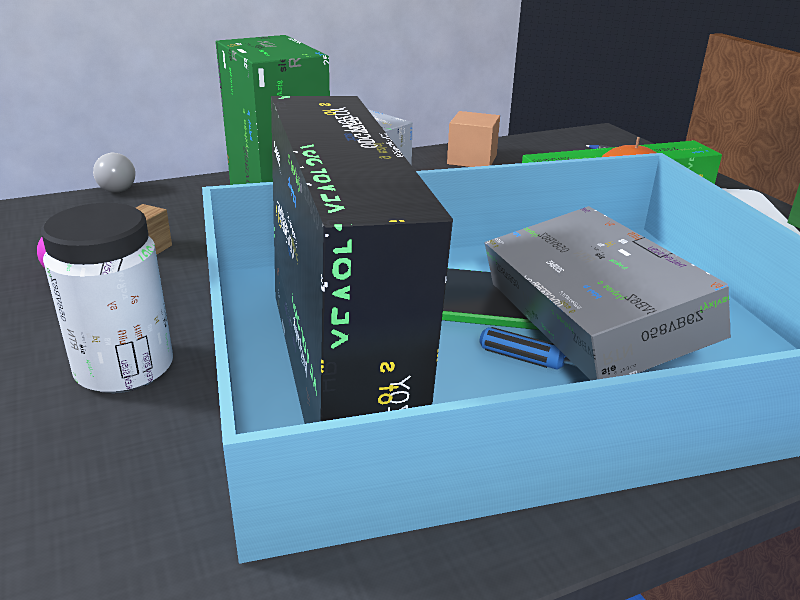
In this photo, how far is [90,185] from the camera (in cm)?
100.3

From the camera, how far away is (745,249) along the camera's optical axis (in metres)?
0.554

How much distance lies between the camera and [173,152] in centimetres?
102.8

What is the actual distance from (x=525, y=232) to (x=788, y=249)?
18.3cm

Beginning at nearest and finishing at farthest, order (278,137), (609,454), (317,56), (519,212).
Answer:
(609,454), (278,137), (317,56), (519,212)

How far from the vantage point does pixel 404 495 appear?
356mm

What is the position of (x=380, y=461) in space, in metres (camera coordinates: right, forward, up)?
(-0.009, 0.341, -0.075)

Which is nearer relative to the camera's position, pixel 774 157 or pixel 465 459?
pixel 465 459

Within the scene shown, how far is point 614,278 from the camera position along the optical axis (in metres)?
0.457

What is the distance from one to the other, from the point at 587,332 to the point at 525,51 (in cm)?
332.6

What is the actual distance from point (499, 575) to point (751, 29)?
11.525ft

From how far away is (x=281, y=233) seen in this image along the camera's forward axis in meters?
0.479

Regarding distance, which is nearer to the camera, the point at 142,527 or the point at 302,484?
the point at 302,484

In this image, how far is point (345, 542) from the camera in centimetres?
36.2

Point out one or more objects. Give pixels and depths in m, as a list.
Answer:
- screwdriver [523, 348]: 0.486 m

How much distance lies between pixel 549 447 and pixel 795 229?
471mm

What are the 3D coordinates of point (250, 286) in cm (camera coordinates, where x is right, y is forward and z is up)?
(-11.8, 57.5, 1.1)

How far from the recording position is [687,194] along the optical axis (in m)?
0.615
